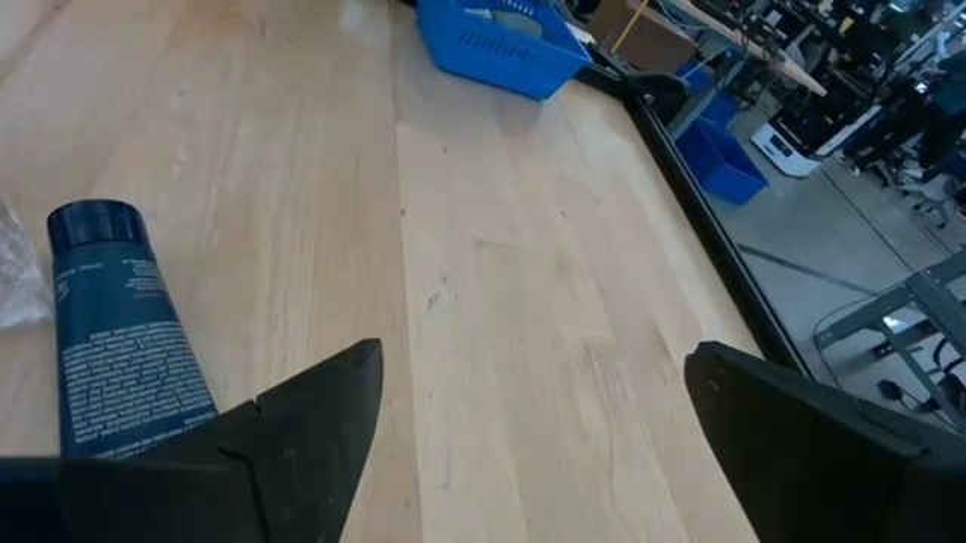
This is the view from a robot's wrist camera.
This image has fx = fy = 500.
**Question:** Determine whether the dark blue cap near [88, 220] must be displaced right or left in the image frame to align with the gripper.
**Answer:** Right.

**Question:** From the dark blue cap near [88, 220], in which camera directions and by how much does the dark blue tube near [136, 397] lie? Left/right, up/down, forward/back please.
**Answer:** 2.8 centimetres to the right, 5.7 centimetres down, 1.5 centimetres back.

